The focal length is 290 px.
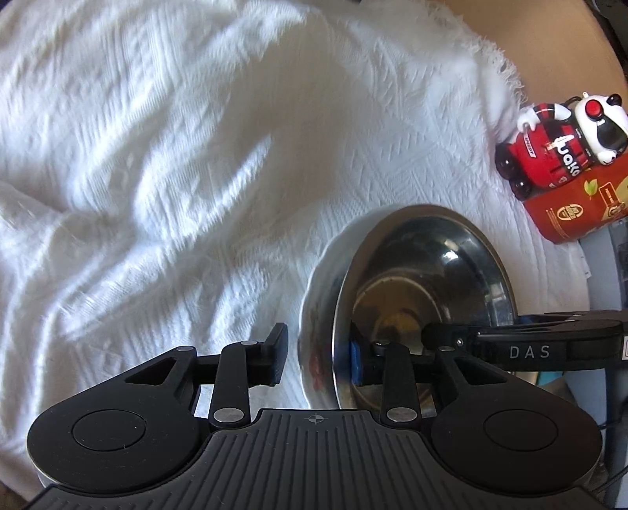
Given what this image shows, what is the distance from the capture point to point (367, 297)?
17.8 cm

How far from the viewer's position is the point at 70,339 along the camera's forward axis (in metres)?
0.111

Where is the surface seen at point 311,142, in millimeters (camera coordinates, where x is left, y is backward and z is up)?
(3, -210, 89)

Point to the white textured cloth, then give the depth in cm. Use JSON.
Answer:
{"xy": [176, 177], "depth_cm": 14.3}

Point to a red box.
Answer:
(569,212)

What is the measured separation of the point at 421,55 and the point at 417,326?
0.299 metres

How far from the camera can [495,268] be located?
0.546ft

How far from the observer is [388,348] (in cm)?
9.4

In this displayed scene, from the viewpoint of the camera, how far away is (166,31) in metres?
0.135

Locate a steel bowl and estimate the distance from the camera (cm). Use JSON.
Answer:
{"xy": [424, 283], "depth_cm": 19.1}

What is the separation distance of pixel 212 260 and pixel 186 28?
0.164 metres

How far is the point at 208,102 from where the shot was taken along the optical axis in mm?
142

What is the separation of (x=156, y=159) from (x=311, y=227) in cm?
10.8

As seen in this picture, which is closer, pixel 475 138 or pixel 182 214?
pixel 182 214

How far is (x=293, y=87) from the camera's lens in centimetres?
19.3

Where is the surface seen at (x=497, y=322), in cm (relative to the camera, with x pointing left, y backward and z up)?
(-12.4, -16.7, -4.3)

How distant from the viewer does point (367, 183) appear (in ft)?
0.769

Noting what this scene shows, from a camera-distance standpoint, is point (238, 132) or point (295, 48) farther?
point (295, 48)

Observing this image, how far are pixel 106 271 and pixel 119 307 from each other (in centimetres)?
2.1

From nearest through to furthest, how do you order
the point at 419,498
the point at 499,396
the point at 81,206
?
the point at 419,498 < the point at 499,396 < the point at 81,206
